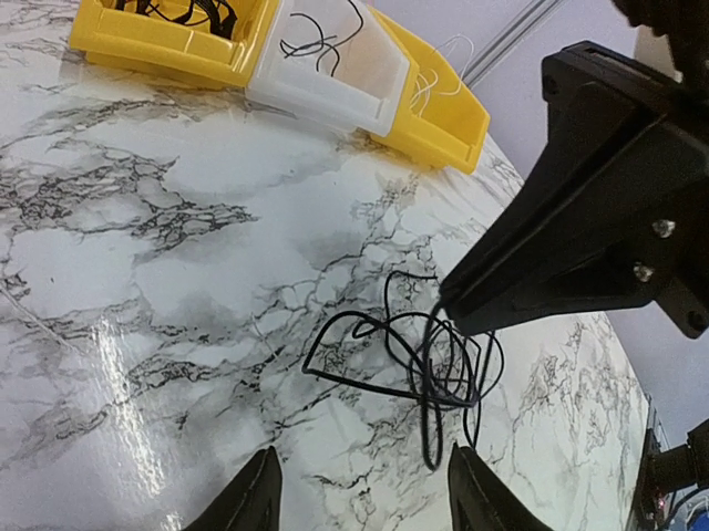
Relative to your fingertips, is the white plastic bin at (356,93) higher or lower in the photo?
higher
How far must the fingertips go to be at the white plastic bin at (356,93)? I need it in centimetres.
25.1 cm
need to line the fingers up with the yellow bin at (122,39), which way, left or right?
left
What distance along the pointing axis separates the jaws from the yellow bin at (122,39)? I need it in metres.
0.135 m
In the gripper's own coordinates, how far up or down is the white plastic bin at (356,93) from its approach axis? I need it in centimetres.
up: 10.2 cm
